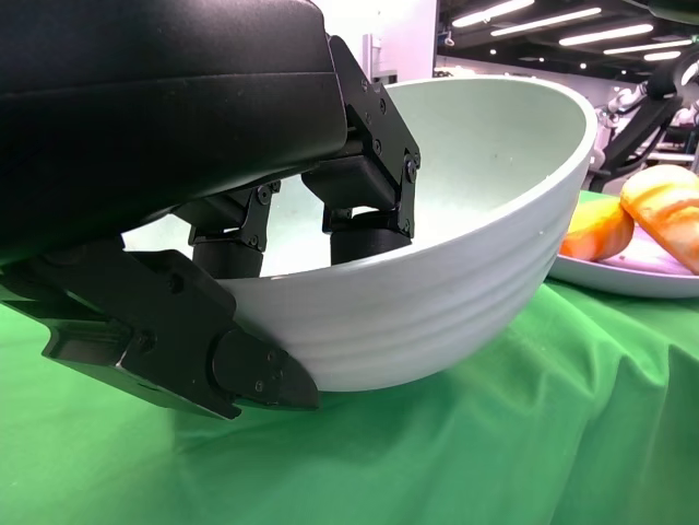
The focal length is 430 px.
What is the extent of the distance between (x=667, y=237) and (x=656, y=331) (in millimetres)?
86

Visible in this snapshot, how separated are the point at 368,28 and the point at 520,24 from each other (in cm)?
513.2

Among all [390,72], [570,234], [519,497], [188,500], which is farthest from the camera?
[390,72]

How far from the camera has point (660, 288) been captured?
0.30 m

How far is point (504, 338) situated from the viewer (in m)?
0.24

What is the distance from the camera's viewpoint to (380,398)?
0.620 ft

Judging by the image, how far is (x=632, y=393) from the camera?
8.58 inches

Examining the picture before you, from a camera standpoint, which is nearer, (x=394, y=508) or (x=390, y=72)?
(x=394, y=508)

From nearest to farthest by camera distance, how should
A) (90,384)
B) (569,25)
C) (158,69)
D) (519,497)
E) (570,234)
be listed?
(158,69) < (519,497) < (90,384) < (570,234) < (569,25)

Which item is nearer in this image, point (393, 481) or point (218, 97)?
point (218, 97)

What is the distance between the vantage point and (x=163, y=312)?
0.09 metres

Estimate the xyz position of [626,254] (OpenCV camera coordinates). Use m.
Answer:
(0.267, -0.009, 0.419)

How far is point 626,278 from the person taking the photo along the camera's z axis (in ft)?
0.99

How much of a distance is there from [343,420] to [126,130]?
0.14 metres

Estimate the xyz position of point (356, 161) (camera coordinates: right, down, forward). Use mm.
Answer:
(0, -32, 133)

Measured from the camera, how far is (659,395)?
0.22m

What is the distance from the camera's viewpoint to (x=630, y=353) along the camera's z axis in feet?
0.79

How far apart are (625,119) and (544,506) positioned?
2.46 meters

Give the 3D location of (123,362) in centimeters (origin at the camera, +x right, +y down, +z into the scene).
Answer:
(-4.7, 2.0, 8.5)

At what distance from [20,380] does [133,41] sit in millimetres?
189

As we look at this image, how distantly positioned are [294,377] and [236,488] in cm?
4.3

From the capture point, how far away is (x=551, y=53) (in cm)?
584.5

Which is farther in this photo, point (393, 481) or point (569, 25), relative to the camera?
point (569, 25)
